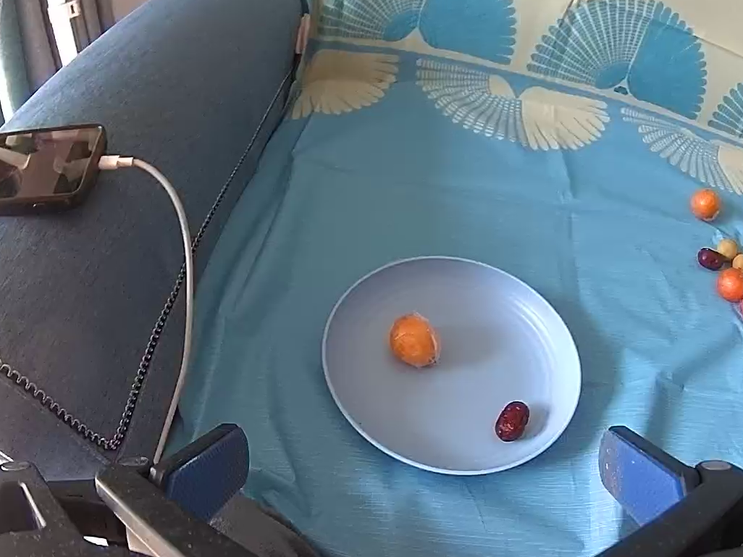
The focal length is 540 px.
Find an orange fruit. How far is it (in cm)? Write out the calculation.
Location: (413, 340)
Edge pixels: (406, 314), (420, 367)
Span in pixels = sqrt((420 - 406)^2 + (367 - 314)^2) = 55 px
Real span: about 4.1 cm
Distance = focal length * real span / span in pixels = 540 * 4.1 / 55 = 40.3 cm
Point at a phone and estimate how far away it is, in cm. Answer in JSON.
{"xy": [27, 170], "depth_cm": 26.8}
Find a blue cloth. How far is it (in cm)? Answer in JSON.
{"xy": [348, 193], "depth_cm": 53.3}
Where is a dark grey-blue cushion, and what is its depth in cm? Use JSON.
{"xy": [66, 295], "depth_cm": 26.2}
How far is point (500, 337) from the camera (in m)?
0.441
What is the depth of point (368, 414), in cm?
37.4
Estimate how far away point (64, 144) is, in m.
0.288
